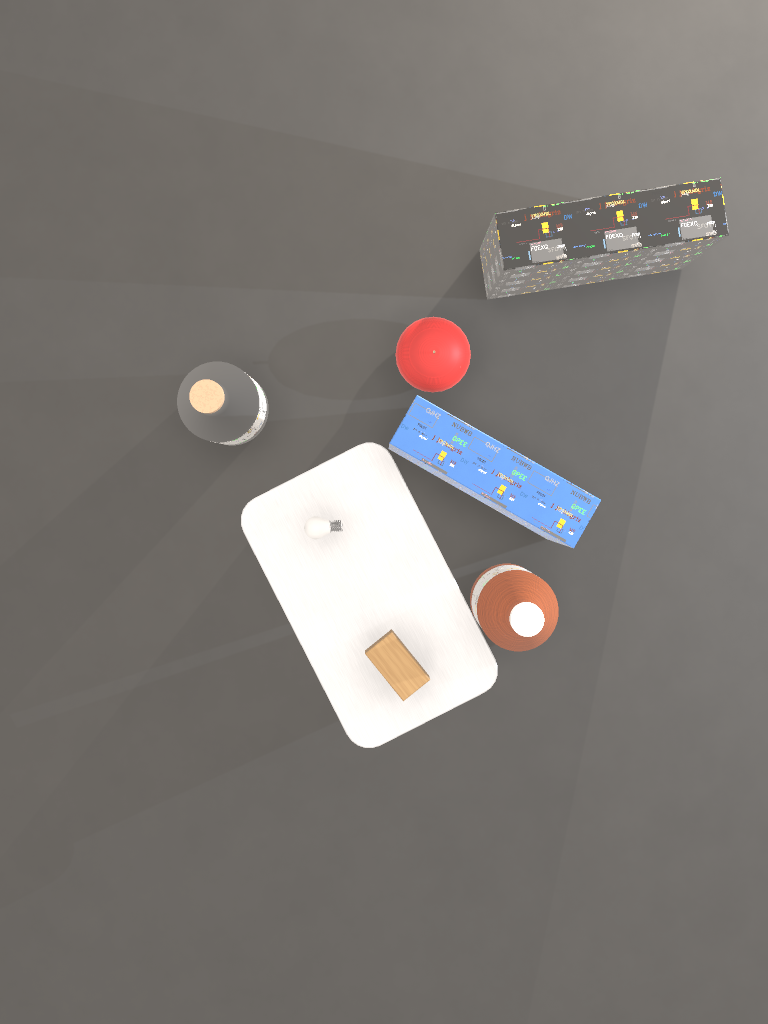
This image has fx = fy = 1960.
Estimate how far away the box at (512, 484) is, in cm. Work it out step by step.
Actual span: about 18.9 cm
Opposite edges: (402, 421), (585, 526)
Span in the image = sqrt((585 - 402)^2 + (526 - 421)^2) = 211 px
Distance = focal length * actual span / span in the image = 1960 * 18.9 / 211 = 175.6 cm
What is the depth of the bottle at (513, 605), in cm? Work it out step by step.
Actual span: about 7.3 cm
Opposite edges: (486, 634), (540, 579)
Span in the image = sqrt((540 - 486)^2 + (634 - 579)^2) = 77 px
Distance = focal length * actual span / span in the image = 1960 * 7.3 / 77 = 185.8 cm
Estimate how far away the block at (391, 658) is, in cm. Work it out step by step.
Actual span: about 5.9 cm
Opposite edges: (377, 640), (416, 689)
Span in the image = sqrt((416 - 377)^2 + (689 - 640)^2) = 63 px
Distance = focal length * actual span / span in the image = 1960 * 5.9 / 63 = 183.6 cm
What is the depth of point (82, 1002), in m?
2.05
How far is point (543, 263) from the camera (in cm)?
176.2
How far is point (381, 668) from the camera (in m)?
1.84
